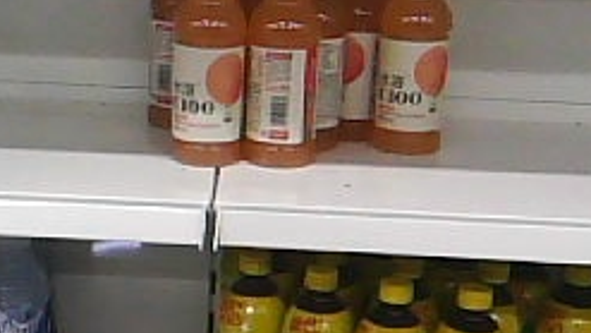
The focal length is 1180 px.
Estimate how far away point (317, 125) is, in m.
1.005
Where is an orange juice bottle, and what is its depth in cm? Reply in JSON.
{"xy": [417, 20], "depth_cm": 98.1}
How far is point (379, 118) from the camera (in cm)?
101.9
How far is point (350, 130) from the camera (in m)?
1.050
